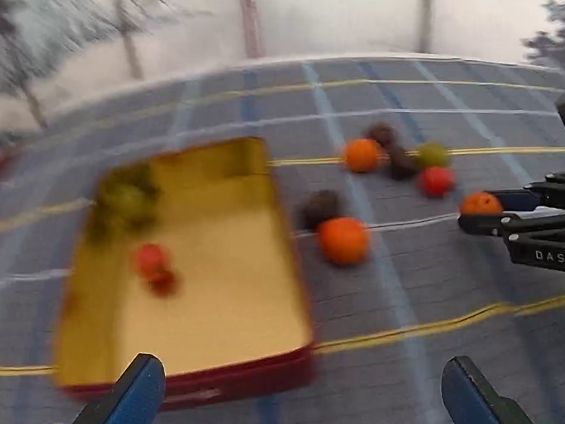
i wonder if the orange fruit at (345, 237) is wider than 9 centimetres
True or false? false
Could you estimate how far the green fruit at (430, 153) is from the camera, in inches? 13.9
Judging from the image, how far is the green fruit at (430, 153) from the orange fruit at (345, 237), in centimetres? 15.3
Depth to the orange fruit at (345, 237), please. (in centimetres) 27.9
